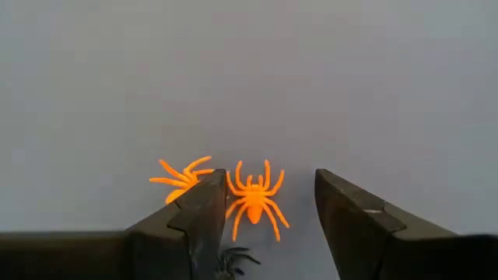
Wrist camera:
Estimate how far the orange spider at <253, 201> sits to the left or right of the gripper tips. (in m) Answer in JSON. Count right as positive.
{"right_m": -0.008}

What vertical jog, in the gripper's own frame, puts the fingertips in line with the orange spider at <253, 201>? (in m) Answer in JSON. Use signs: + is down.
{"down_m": 0.009}

